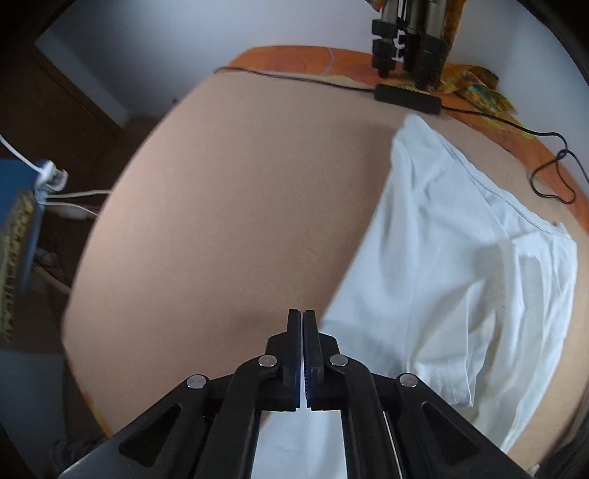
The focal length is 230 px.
Query: How far away from the viewer does the spot at [325, 192] sit? Reply in plain English.
Result: Close to 6.4 inches.
Query: distance from camera to the spot at [322, 255]? Reply in plain English.
Result: It's 6.0 inches away.
Query: the spot at [117, 371] further from lens than the shirt located at [459, 258]
Reply YES or NO.
Result: YES
Query: What's the camera's distance to the black power strip located at [406, 98]? Reply in plain English.
Result: Depth: 6.5 inches.
Query: please estimate depth for the spot at [409, 133]
Reply in plain English.
Result: About 5.4 inches from the camera.
Query: Which sits in front relative to the camera, the spot at [190, 287] or the spot at [444, 373]? Reply in plain English.
Result: The spot at [444, 373] is the nearer one.
Query: If you measured straight from the shirt located at [459, 258] to the spot at [409, 133] with a ruler, what would you get? Reply in plain English.
Result: I get 3.9 inches.
